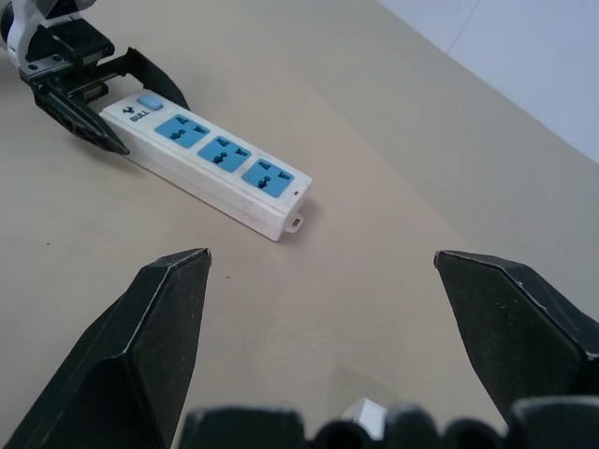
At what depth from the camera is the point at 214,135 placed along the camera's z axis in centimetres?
29.9

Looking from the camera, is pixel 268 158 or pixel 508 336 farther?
pixel 268 158

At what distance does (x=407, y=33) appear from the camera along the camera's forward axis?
2.074 feet

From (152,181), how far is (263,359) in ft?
0.549

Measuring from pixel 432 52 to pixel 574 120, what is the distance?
246 millimetres

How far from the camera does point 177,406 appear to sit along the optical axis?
7.4 centimetres

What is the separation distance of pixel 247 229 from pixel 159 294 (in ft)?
0.736

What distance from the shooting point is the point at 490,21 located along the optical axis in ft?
1.817

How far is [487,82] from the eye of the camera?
1.956ft

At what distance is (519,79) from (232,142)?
0.497m

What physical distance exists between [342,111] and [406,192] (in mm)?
127

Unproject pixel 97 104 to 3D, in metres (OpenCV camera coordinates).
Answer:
(-0.172, -0.105, 0.320)

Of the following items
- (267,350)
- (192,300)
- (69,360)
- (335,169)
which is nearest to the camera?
(69,360)

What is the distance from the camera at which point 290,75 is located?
1.463ft

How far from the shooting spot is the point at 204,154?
0.283m

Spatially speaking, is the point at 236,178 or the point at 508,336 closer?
the point at 508,336

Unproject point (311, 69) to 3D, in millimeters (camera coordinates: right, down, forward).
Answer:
(22, -199, 473)

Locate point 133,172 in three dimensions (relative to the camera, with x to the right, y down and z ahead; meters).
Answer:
(-0.130, -0.042, 0.298)

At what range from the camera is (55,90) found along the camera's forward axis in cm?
26.2

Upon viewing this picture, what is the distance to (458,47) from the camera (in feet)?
1.952

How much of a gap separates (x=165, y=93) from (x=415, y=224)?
258mm

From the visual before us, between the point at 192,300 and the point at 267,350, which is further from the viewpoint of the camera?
the point at 267,350

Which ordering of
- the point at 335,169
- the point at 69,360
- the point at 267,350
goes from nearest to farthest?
the point at 69,360
the point at 267,350
the point at 335,169
